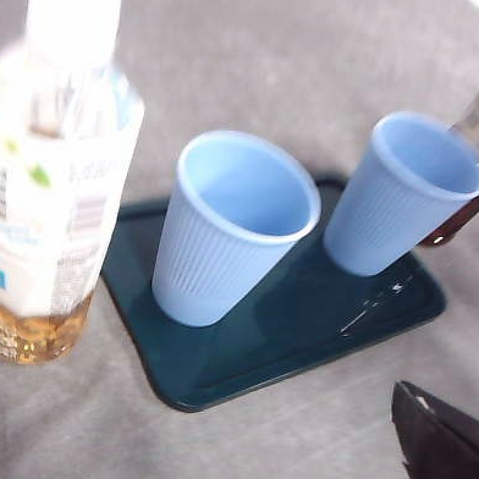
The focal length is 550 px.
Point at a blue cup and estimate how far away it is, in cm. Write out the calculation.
Pixel: (246, 201)
Edge pixels: (153, 282), (285, 151)
Size in pixels = √((285 − 153)² + (282 − 151)²) = 186 px
Physical size ≈ 11.6 cm
Depth = focal length × physical size / size in pixels = 550 × 11.6 / 186 = 34.3 cm
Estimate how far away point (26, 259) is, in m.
0.244
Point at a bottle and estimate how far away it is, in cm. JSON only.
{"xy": [59, 109], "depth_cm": 20.8}
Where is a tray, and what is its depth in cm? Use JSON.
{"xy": [310, 313], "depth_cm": 40.5}
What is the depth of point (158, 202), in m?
0.424
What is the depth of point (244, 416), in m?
0.345
